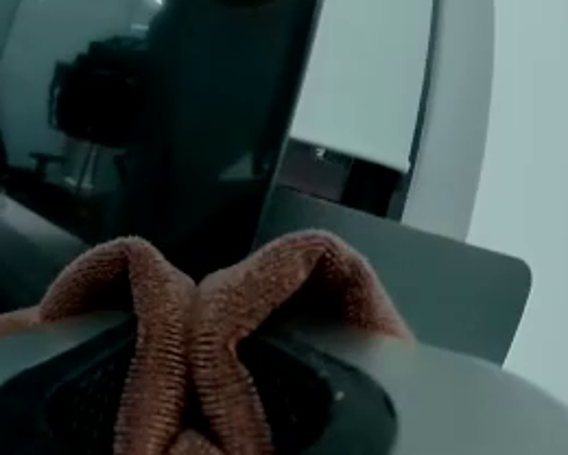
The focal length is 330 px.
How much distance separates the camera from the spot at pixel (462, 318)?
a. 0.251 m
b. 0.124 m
a

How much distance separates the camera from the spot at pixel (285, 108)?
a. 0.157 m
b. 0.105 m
b

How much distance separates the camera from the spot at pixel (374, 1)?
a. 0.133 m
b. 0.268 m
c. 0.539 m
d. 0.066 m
c

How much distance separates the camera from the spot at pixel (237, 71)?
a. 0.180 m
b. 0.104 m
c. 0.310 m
b

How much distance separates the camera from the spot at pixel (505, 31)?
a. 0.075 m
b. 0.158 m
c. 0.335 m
c

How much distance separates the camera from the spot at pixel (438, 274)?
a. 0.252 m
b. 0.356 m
a

